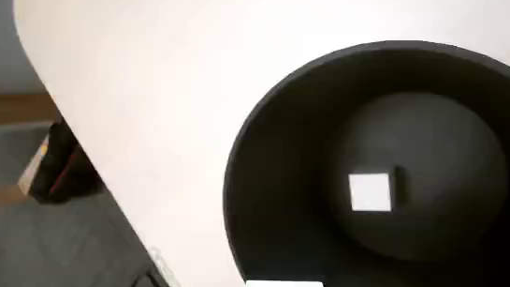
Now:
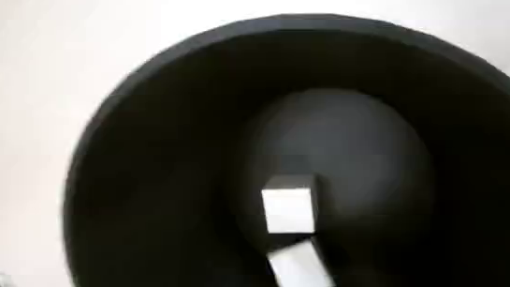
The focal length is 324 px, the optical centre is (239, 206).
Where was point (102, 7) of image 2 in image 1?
[207, 45]
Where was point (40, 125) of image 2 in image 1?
[159, 138]
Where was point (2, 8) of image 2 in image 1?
[135, 53]
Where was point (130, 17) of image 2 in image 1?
[227, 49]
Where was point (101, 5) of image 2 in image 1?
[206, 43]
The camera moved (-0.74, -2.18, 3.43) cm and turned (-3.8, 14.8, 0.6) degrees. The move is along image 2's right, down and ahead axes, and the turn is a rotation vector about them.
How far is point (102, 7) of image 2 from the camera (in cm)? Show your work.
In image 1: (207, 45)
Lens distortion: small
Corrected for the turn = (207, 45) rotated by (3.8, -14.8, -0.6) degrees = (113, 6)
Disparity in x = 113 − 102 = 11 px
Pixels from centre = 113 − 239 = -126 px
Depth = (focal length × move right − pixels from centre × move ahead) ÷ disparity = (324 × (-0.74) − (-126) × 3.43) ÷ 11 = (-239.76 − (-432.18)) ÷ 11 = 192.42 ÷ 11 = 17.5 cm
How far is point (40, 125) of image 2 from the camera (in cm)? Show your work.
In image 1: (159, 138)
Lens distortion: small
Corrected for the turn = (159, 138) rotated by (3.8, -14.8, -0.6) degrees = (58, 108)
Disparity in x = 58 − 40 = 18 px
Pixels from centre = 58 − 239 = -181 px
Depth = (focal length × move right − pixels from centre × move ahead) ÷ disparity = (324 × (-0.74) − (-181) × 3.43) ÷ 18 = (-239.76 − (-620.83)) ÷ 18 = 381.07 ÷ 18 = 21.2 cm
